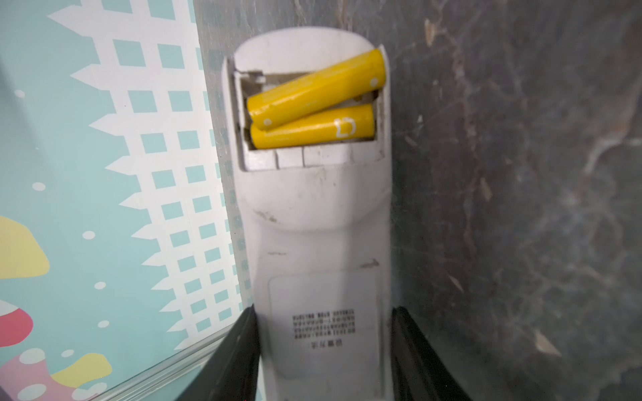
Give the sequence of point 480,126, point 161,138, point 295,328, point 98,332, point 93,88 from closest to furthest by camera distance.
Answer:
point 480,126 → point 295,328 → point 93,88 → point 161,138 → point 98,332

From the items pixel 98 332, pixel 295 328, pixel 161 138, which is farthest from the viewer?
pixel 98 332

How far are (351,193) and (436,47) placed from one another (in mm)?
49

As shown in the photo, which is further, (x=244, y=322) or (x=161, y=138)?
(x=161, y=138)

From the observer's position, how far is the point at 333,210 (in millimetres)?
76

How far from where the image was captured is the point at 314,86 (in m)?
0.07

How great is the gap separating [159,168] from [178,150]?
0.04 m

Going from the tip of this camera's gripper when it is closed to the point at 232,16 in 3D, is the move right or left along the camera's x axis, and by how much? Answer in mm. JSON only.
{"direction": "left", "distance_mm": 81}

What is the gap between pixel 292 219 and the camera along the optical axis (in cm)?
7.6

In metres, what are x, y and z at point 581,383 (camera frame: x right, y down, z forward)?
(0.065, 0.045, 0.057)

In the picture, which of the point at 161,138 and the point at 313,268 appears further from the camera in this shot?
the point at 161,138

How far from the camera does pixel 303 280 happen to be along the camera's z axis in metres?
0.08

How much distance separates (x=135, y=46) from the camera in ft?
1.05

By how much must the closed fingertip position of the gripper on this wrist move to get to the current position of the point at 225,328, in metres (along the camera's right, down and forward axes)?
(-0.261, 0.281, 0.496)

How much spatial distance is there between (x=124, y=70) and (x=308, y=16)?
359 millimetres

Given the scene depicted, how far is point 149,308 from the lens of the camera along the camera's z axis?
0.46 metres

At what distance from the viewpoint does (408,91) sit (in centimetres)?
7.8

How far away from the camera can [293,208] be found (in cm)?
7.5

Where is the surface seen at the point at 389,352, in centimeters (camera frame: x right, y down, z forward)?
(2.5, 5.7, 8.7)

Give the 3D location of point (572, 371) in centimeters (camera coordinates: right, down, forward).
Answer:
(6.4, 4.3, 5.8)

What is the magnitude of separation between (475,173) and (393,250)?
4.6 centimetres

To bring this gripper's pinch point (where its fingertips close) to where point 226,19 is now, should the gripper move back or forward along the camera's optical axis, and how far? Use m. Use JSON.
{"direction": "forward", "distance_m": 0.118}

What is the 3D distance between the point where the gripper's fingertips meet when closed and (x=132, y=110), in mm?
422

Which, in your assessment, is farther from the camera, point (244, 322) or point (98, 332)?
point (98, 332)

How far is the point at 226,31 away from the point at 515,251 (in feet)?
0.89

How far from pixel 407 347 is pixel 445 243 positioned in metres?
0.04

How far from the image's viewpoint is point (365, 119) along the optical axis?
7.3 centimetres
